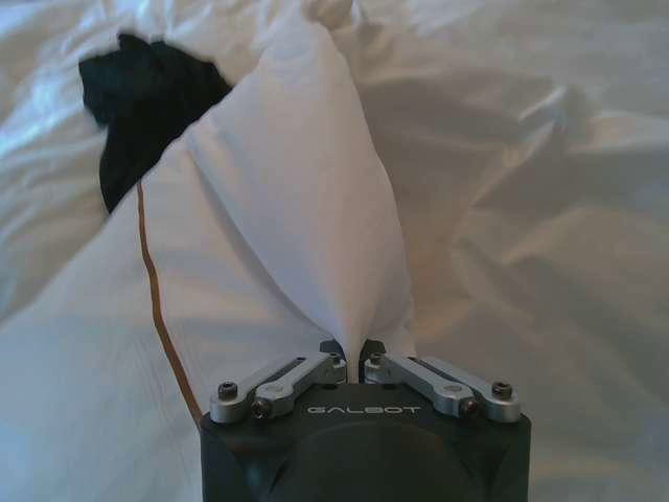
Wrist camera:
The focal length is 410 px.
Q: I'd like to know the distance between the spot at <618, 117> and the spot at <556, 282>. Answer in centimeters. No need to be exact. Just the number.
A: 37
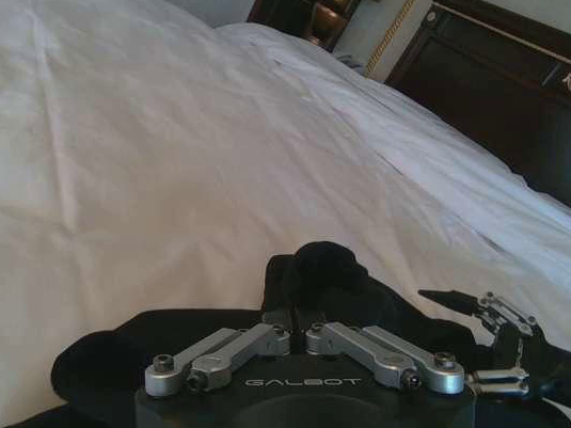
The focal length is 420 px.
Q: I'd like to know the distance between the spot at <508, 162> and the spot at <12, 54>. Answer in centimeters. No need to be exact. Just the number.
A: 184
